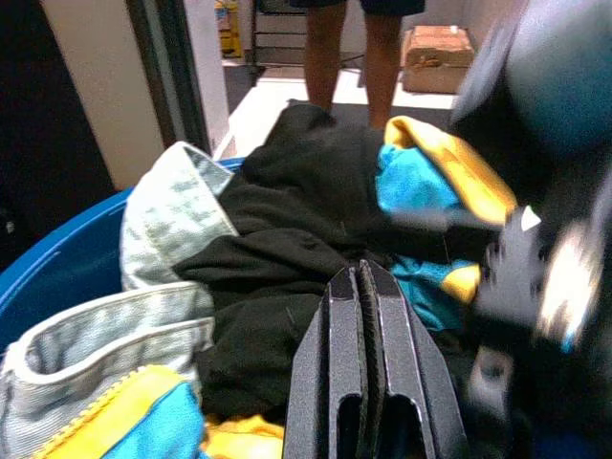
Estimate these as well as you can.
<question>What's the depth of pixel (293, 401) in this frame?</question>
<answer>2.8 inches</answer>
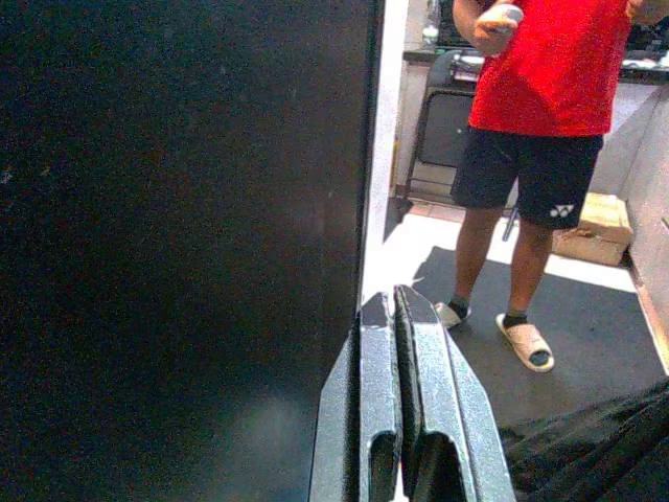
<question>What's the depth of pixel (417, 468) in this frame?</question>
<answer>2.8 inches</answer>
